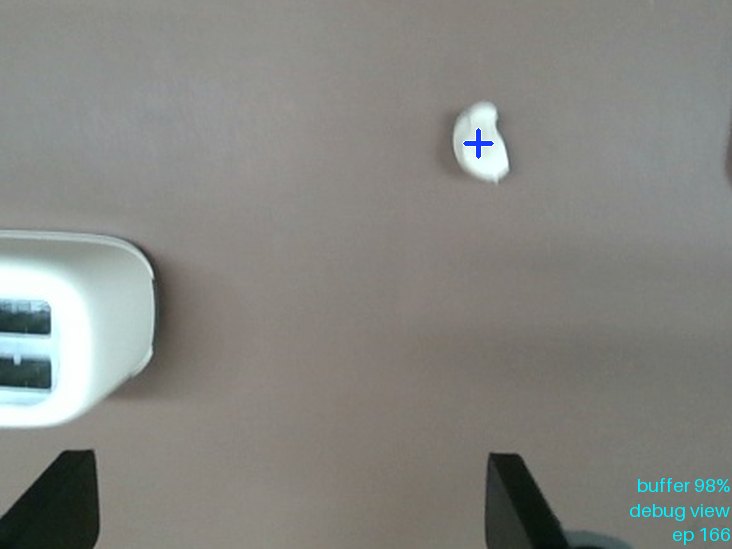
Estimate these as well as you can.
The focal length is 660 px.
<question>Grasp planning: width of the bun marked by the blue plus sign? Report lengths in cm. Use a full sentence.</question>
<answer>The bun marked by the blue plus sign is roughly 4.7 cm across.</answer>
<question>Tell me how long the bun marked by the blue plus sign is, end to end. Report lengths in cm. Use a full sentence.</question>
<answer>The longest visible dimension of the bun marked by the blue plus sign is 6.8 cm.</answer>
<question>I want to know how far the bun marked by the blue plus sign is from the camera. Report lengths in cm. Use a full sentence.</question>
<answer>The distance from the camera to the bun marked by the blue plus sign is 59.7 cm.</answer>
